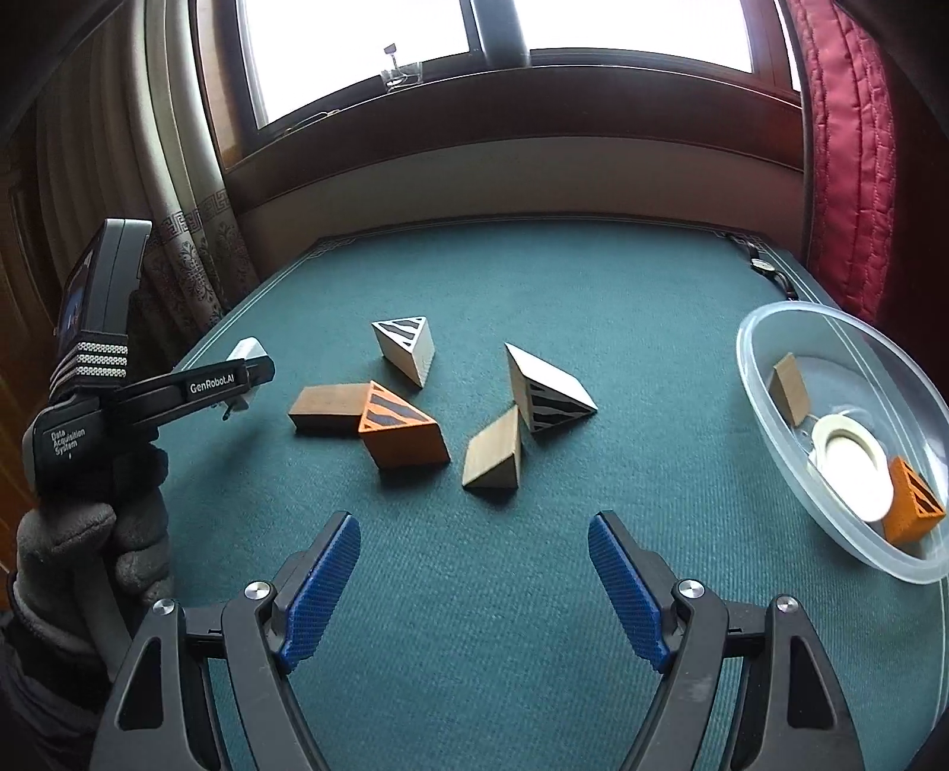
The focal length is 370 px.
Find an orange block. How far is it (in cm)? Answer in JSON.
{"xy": [397, 432], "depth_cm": 17.6}
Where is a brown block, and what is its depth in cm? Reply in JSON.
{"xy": [321, 408], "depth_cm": 22.0}
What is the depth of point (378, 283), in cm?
37.9
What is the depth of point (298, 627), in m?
0.065
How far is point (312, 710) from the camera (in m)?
0.106
